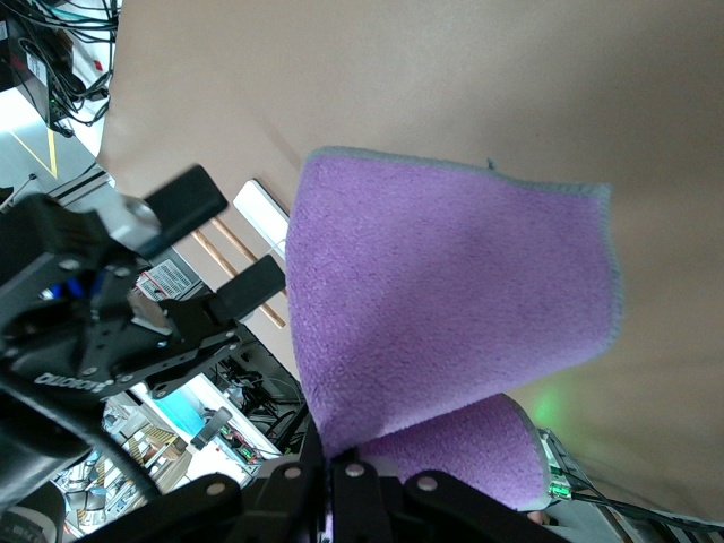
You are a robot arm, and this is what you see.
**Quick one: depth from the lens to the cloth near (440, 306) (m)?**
about 0.155 meters

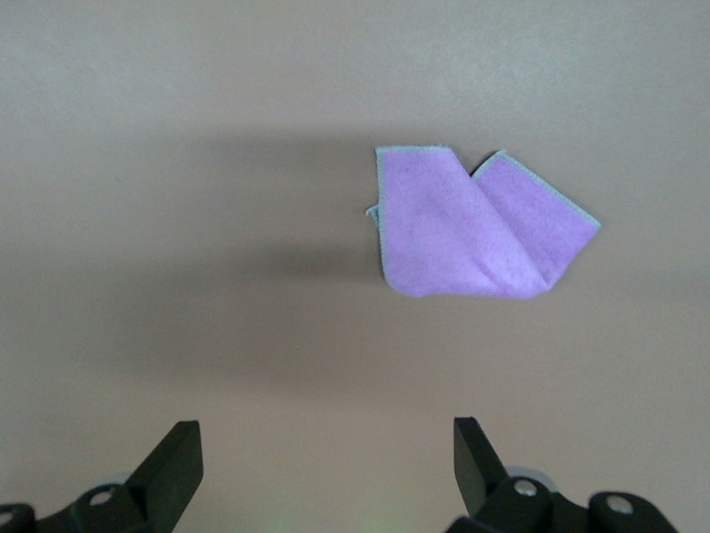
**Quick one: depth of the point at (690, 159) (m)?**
about 0.350 meters

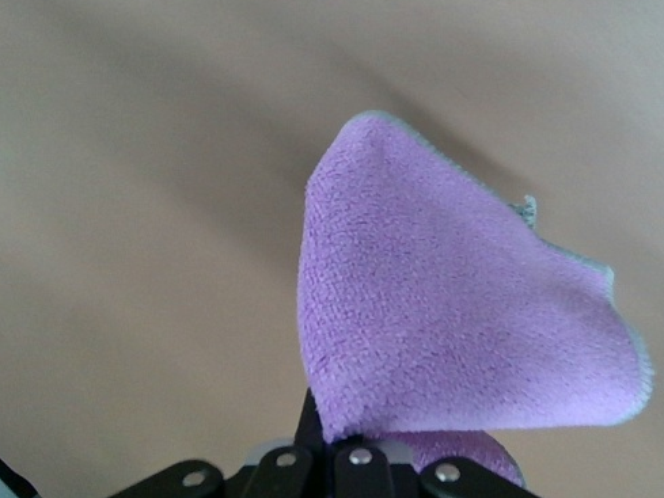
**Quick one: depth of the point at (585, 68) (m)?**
about 0.318 meters

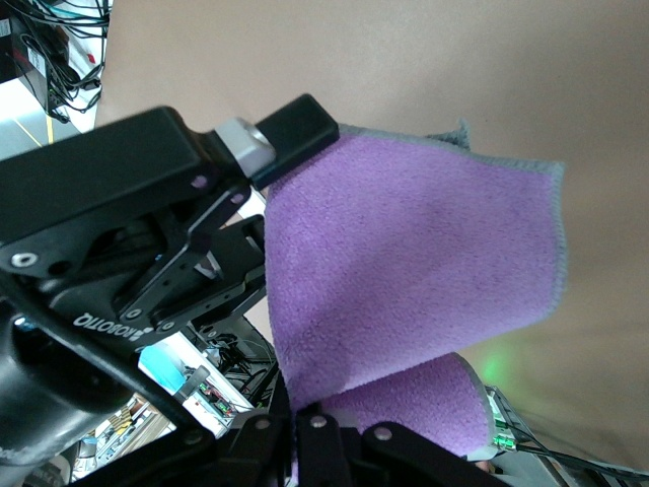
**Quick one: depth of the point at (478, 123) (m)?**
about 0.442 meters

